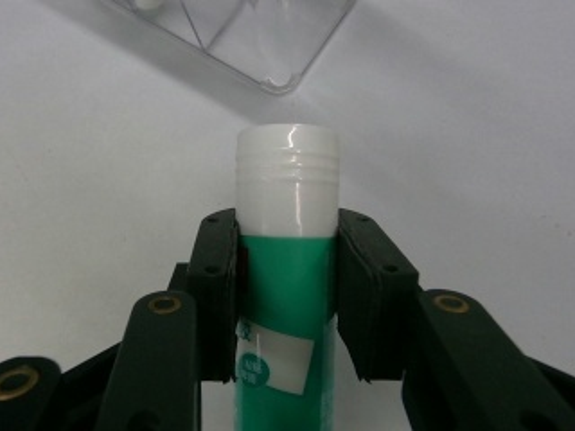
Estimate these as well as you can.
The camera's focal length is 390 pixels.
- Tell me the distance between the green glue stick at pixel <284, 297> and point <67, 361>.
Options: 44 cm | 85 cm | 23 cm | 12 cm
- 12 cm
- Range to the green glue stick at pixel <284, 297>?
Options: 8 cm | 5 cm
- 8 cm
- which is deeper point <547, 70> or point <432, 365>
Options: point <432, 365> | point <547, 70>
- point <547, 70>
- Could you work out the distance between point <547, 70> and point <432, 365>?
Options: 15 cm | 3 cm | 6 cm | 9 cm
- 15 cm
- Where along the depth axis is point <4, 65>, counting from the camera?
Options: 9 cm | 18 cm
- 18 cm
